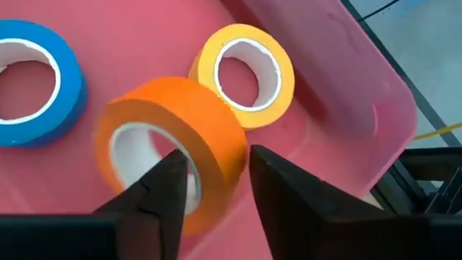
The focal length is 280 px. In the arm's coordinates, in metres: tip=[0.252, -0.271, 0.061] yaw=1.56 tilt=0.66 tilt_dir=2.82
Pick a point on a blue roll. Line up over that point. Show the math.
Blue roll: pixel (8, 81)
Where the gripper would land: (217, 157)
Offset right in the image ~ -0.099 m
Offset up in the image ~ 0.043 m
Image right, in the arm's axes = (cos(yaw), sin(yaw)) = (cos(1.56), sin(1.56)) = (0.011, 1.000)
Image up, in the arm's axes = (-sin(yaw), cos(yaw)) = (-1.000, 0.011)
Move = offset right * image right + offset up * image up = -0.099 * (0.011, 1.000) + 0.043 * (-1.000, 0.011) = (-0.044, -0.099) m
Target = tip + move = (0.252, -0.271) + (-0.044, -0.099) = (0.208, -0.370) m
Distance to move = sqrt((-0.044)**2 + (-0.099)**2) = 0.108 m
Already lined up (within 0.02 m)? 0.108 >= 0.02, so no
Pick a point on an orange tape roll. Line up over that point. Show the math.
Orange tape roll: pixel (173, 130)
Where the gripper would land: (217, 157)
Offset right in the image ~ -0.020 m
Offset up in the image ~ 0.007 m
Image right, in the arm's axes = (cos(yaw), sin(yaw)) = (cos(1.56), sin(1.56)) = (0.011, 1.000)
Image up, in the arm's axes = (-sin(yaw), cos(yaw)) = (-1.000, 0.011)
Move = offset right * image right + offset up * image up = -0.020 * (0.011, 1.000) + 0.007 * (-1.000, 0.011) = (-0.007, -0.020) m
Target = tip + move = (0.252, -0.271) + (-0.007, -0.020) = (0.245, -0.291) m
Distance to move = sqrt((-0.007)**2 + (-0.020)**2) = 0.021 m
Already lined up (within 0.02 m)? 0.021 >= 0.02, so no
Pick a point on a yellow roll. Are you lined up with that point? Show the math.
Yellow roll: pixel (246, 73)
Where the gripper would land: (217, 157)
Offset right in the image ~ 0.040 m
Offset up in the image ~ 0.061 m
Image right, in the arm's axes = (cos(yaw), sin(yaw)) = (cos(1.56), sin(1.56)) = (0.011, 1.000)
Image up, in the arm's axes = (-sin(yaw), cos(yaw)) = (-1.000, 0.011)
Move = offset right * image right + offset up * image up = 0.040 * (0.011, 1.000) + 0.061 * (-1.000, 0.011) = (-0.061, 0.041) m
Target = tip + move = (0.252, -0.271) + (-0.061, 0.041) = (0.191, -0.230) m
Distance to move = sqrt((-0.061)**2 + 0.041**2) = 0.073 m
Lined up (within 0.02 m)? 0.073 >= 0.02, so no
